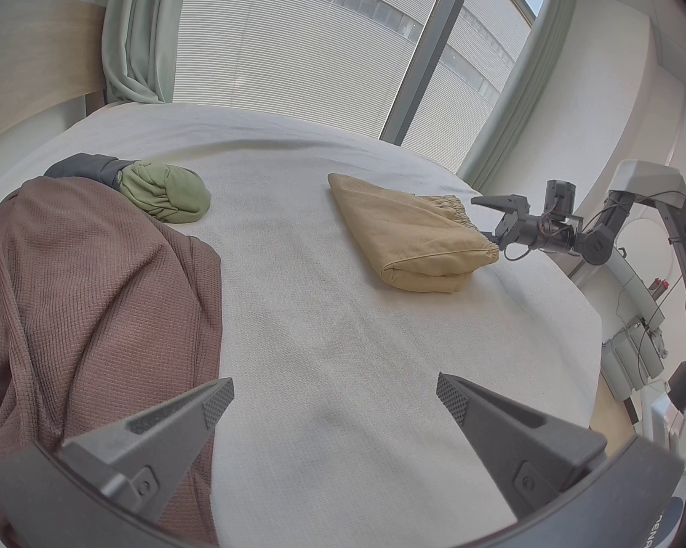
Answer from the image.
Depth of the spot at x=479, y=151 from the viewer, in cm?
140.5 cm.

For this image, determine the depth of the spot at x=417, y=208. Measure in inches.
12.3 in.

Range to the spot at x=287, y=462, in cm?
11.0 cm.

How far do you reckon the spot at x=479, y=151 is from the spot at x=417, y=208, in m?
1.688 m.

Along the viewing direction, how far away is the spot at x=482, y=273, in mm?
380 mm.

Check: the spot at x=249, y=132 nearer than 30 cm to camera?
No.

